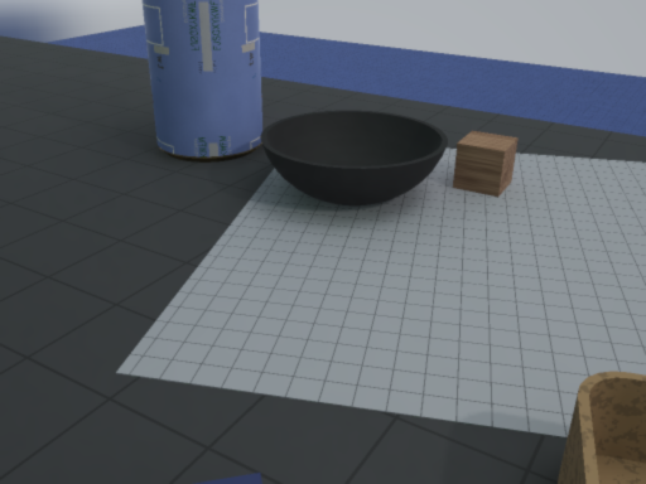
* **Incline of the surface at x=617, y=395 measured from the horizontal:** 90 degrees
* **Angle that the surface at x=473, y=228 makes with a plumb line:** 90 degrees
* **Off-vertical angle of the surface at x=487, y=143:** 88 degrees
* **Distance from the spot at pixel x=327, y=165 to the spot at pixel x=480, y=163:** 93mm
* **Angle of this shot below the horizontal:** 27 degrees
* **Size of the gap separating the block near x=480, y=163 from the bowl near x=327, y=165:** 8mm
